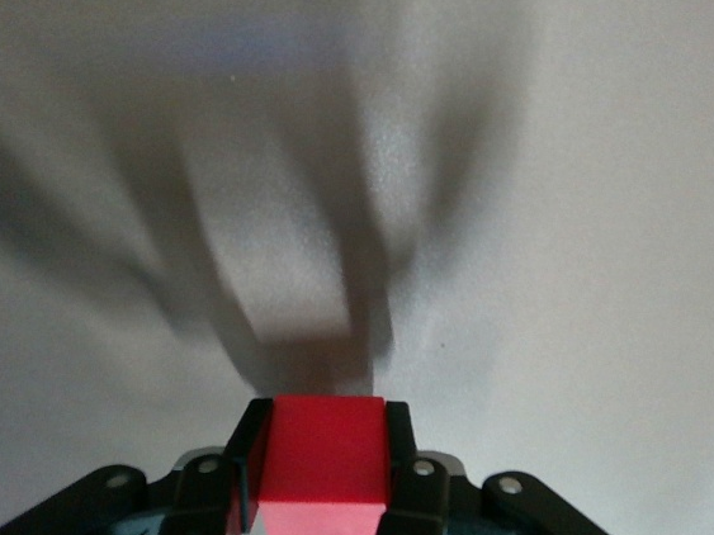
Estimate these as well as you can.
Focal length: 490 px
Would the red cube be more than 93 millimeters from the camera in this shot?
yes
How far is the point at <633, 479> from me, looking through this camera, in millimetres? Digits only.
240
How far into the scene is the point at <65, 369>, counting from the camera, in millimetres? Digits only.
159
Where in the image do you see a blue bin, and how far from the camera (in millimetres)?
not in frame
